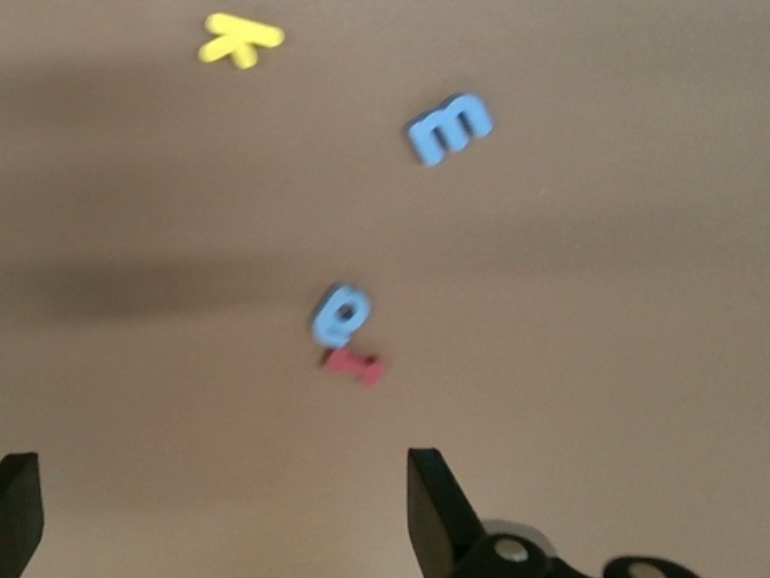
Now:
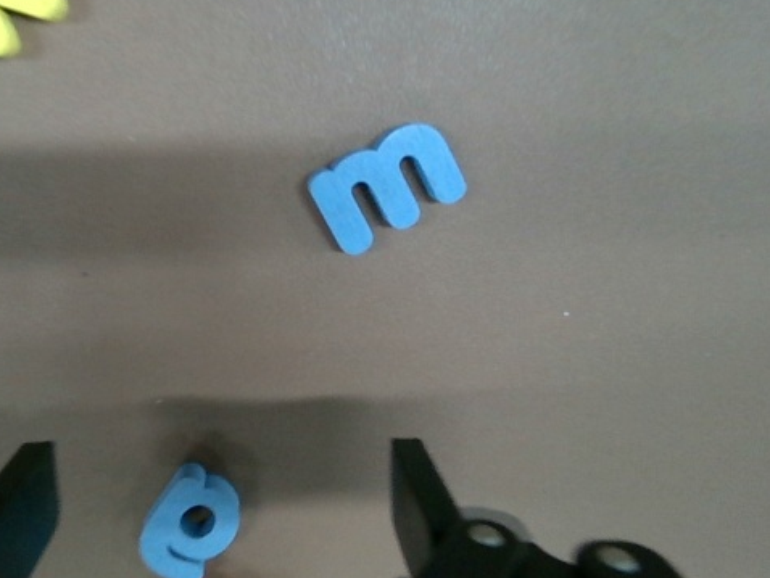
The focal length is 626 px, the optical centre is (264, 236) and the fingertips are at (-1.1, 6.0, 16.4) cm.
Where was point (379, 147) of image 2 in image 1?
[446, 108]
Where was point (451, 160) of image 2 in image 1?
[485, 113]
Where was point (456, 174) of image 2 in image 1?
[487, 120]
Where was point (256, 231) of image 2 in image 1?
[379, 155]
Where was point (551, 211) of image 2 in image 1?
[537, 136]
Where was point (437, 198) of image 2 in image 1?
[476, 133]
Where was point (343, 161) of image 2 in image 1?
[427, 117]
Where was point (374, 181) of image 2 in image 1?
[443, 126]
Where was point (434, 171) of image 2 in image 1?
[475, 119]
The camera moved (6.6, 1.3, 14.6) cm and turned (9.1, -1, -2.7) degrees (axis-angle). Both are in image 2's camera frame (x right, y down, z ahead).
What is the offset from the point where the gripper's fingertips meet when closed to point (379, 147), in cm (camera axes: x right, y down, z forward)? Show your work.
Match in image 1: (446, 108)
Lens distortion: small
With the camera's turn undone = (446, 108) rotated by (-9.1, 1, 2.7) degrees = (458, 218)
Shift in x = 458 − 379 = 79 px
Pixels from centre = 458 − 264 = 194 px
Depth = (focal length × move right − pixels from centre × move ahead) / shift = (626 × 6.6 − 194 × 14.6) / 79 = (4131.6 − 2832.4) / 79 = 1299.2 / 79 = 16.4 cm
Right of the camera = (x − centre x) × depth / focal length = (379 − 264) × 16.4 / 626 = 3.0 cm
Down from the camera = (y − centre y) × depth / focal length = (147 − 236) × 16.4 / 626 = -2.3 cm
From the fingertips = (right, down, depth) − fingertips = (3.0, -2.3, 16.4) − (-1.1, 6.0, 16.4) = (4.1, -8.3, 0.0) cm
Would closing now pinch that exact spot? no
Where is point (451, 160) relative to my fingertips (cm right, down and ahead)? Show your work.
Match in image 1: (485, 113)
Lens distortion: small
With the camera's turn undone = (485, 113) rotated by (-9.1, 1, 2.7) degrees = (497, 224)
Shift in y = 224 − 160 = 64 px
Pixels from centre = 224 − 236 = -12 px
Depth = (focal length × move down − pixels from centre × move ahead) / shift = (626 × 1.3 − (-12) × 14.6) / 64 = (813.8 − (-175.2)) / 64 = 989 / 64 = 15.5 cm
Right of the camera = (x − centre x) × depth / focal length = (451 − 264) × 15.5 / 626 = 4.6 cm
Down from the camera = (y − centre y) × depth / focal length = (160 − 236) × 15.5 / 626 = -1.9 cm
From the fingertips = (right, down, depth) − fingertips = (4.6, -1.9, 15.5) − (-1.1, 6.0, 16.4) = (5.7, -7.9, -0.9) cm
Would closing now pinch that exact spot? no
